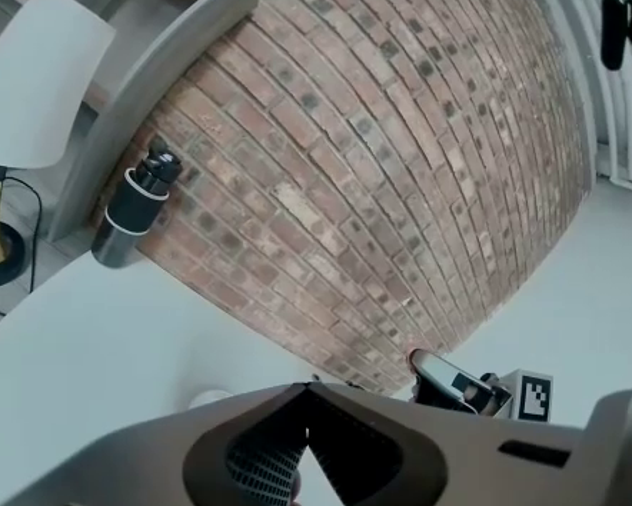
Tell me how far into the scene the spot at pixel (451,156) sits, measured from the camera.
A: 0.537 m
B: 0.264 m
A
Tell me whether the spot at pixel (443,309) is closer to the camera than the spot at pixel (195,303).
A: Yes
B: No
B
What is the distance between the camera and the spot at pixel (382,179)?
A: 0.127 m
B: 0.257 m
C: 0.523 m
C
Give the depth of the spot at pixel (198,309) relative to the camera.
A: 0.248 m
B: 0.485 m
B
In this image, is the spot at pixel (156,185) over 0.6 m away from the camera?
A: No
B: Yes
A
Estimate, in the real 3D scene, the distance from the spot at pixel (156,185) to the spot at pixel (451,156).
A: 0.215 m
B: 0.700 m
C: 1.264 m
D: 0.388 m
B
